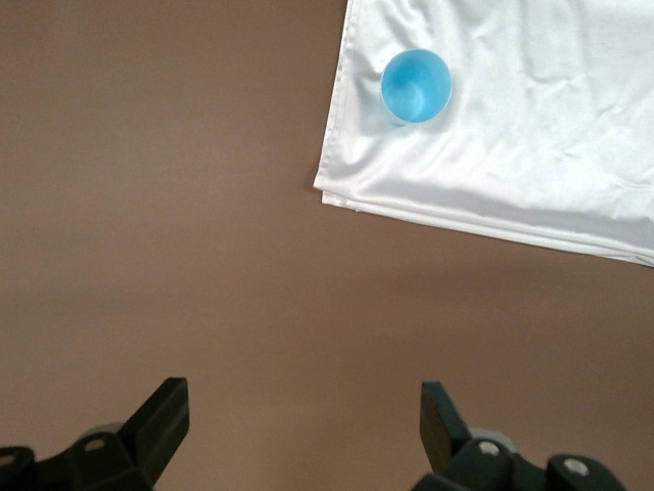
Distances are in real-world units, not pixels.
Q1. How much is the distance from the point at (152,289) to the point at (109,441)? Tell me briefly.
A1. Close to 48 cm.

Q2. How far does the camera sit from the point at (571,160)? Tell me briefly.
A2. 51 cm from the camera.

Q3. The point at (617,475) vs the point at (455,470): is the first one nearer the camera?
A3. no

Q4. what depth is the point at (81,311) at
Tell me briefly.
A4. I'd estimate 55 cm.

Q5. Tell me the distance between the camera and the point at (314,214). Tell me briefly.
A5. I'd say 53 cm.

